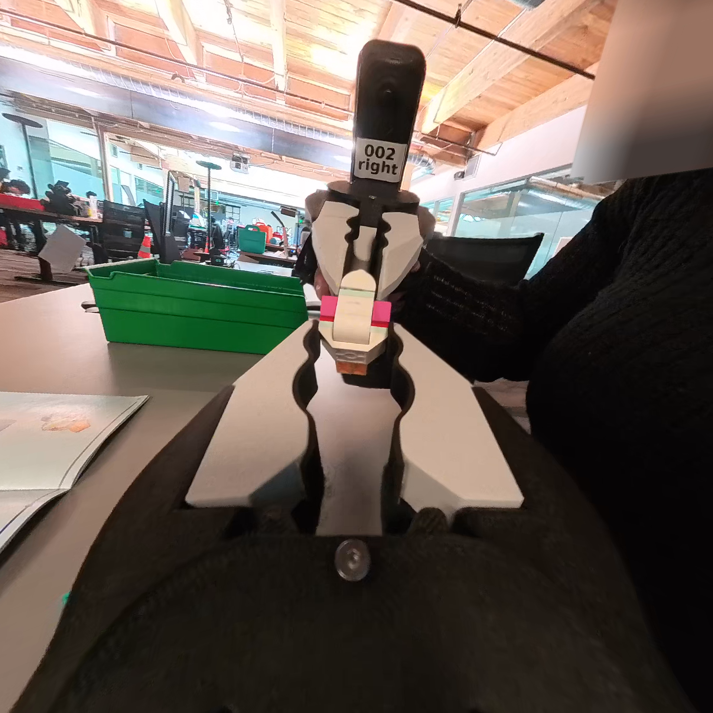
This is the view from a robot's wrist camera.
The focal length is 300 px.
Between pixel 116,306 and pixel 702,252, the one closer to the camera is pixel 702,252.
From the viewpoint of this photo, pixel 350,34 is 351 cm away.
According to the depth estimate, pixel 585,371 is 21 cm from the camera.
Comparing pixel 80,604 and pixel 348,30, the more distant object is pixel 348,30.
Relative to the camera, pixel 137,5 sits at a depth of 363 cm.
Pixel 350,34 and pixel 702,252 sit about 501 cm from each other.
